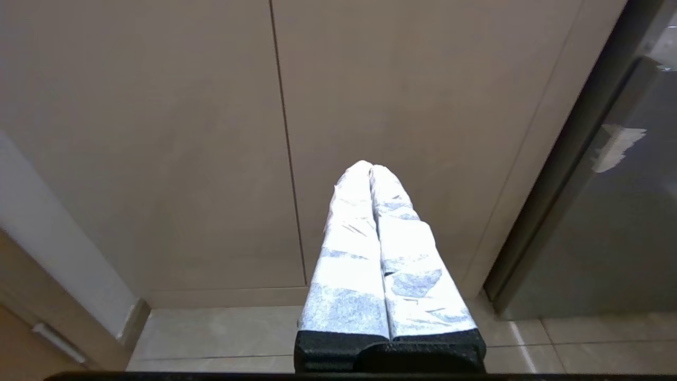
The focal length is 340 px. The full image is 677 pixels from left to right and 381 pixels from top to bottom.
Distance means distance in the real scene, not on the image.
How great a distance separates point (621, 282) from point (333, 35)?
0.984 m

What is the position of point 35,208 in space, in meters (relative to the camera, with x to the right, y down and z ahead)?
(-0.593, 0.038, 0.683)

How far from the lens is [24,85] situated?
1.844 ft

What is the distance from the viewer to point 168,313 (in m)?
1.098

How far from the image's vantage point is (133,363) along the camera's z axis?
992 millimetres

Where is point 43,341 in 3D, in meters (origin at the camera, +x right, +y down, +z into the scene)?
(-0.618, 0.322, 0.731)

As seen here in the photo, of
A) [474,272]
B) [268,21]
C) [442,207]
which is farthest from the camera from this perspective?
[474,272]

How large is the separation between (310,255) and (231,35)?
581 mm

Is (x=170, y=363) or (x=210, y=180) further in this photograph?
(x=170, y=363)

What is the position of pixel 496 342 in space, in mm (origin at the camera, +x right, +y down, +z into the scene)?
(466, 445, 1002)

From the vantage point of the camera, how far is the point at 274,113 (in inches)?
24.66

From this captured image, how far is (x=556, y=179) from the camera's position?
73.5 centimetres

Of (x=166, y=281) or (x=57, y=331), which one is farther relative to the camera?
(x=166, y=281)

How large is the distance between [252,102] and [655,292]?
1184 mm

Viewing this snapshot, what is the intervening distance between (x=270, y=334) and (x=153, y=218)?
19.56 inches

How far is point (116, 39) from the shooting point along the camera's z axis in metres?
0.522

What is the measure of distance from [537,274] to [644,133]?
1.390 ft

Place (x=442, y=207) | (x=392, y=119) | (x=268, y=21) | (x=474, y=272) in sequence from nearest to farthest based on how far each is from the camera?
1. (x=268, y=21)
2. (x=392, y=119)
3. (x=442, y=207)
4. (x=474, y=272)

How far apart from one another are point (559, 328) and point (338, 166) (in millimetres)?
867

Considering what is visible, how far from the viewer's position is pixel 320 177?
0.738 meters

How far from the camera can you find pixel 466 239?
90.2 cm

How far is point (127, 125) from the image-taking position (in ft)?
2.050

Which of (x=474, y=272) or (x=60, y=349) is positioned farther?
(x=474, y=272)
